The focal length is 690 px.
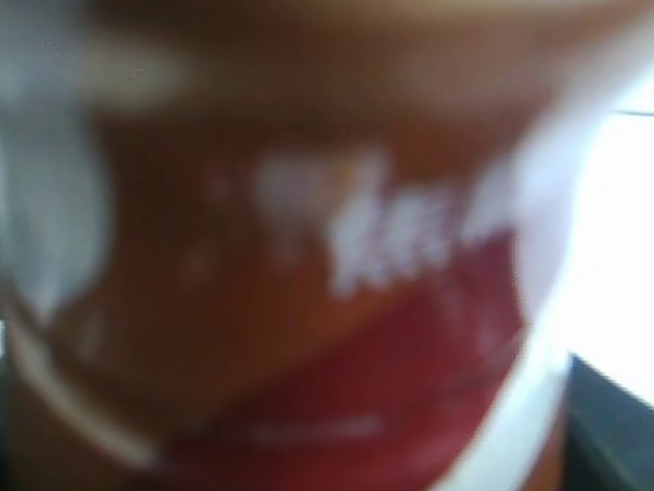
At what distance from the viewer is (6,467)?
6.9cm

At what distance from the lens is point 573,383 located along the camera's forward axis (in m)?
0.089

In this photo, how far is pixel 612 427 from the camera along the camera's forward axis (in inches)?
3.13

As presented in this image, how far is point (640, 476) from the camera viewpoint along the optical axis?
69 millimetres

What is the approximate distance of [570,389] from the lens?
0.087 metres

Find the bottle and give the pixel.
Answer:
(288, 300)

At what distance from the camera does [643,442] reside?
0.251 feet
